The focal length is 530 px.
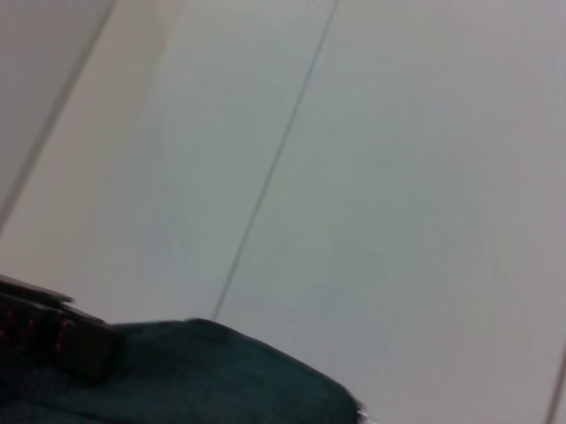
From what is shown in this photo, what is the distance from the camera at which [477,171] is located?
0.44 m

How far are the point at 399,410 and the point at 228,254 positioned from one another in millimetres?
253

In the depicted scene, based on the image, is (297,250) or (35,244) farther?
(35,244)

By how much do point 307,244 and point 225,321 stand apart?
4.78 inches

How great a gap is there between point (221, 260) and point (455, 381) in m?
0.29

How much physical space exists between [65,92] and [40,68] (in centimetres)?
5.8

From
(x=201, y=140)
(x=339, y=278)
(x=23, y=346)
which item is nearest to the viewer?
(x=23, y=346)

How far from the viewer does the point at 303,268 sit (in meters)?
0.52

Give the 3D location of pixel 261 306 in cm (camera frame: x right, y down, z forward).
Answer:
(-2.8, 9.3, 53.6)

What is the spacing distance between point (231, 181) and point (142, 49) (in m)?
0.38

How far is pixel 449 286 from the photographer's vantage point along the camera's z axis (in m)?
0.42

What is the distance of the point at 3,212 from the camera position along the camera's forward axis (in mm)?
957

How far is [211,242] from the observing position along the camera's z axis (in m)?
0.61

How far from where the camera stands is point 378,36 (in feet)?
1.85

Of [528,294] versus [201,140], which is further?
[201,140]

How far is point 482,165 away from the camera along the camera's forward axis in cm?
44.2

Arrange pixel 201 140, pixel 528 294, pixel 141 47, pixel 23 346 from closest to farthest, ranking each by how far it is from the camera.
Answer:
pixel 23 346
pixel 528 294
pixel 201 140
pixel 141 47

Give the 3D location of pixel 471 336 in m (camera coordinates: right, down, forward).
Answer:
(0.136, 0.091, 0.401)

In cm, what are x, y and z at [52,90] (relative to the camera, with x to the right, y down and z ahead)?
(-43.9, -22.9, 100.3)

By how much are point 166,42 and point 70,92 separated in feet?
0.86

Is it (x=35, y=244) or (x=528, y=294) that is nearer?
(x=528, y=294)

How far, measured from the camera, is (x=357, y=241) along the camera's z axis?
1.611 feet

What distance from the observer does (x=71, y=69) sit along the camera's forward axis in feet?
3.33
